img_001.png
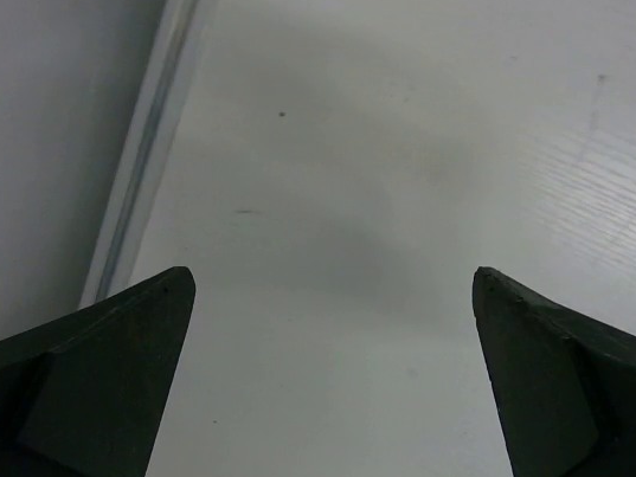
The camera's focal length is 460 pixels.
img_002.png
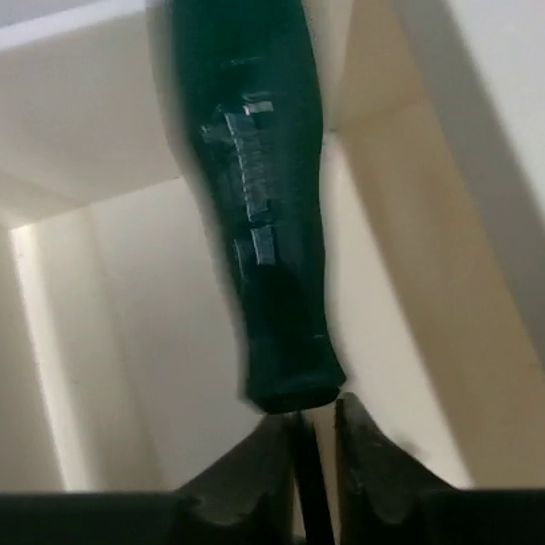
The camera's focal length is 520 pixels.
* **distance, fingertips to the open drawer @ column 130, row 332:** 12 centimetres.
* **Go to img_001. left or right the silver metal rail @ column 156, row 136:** Left.
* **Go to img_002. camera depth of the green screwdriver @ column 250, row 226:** 11 centimetres.
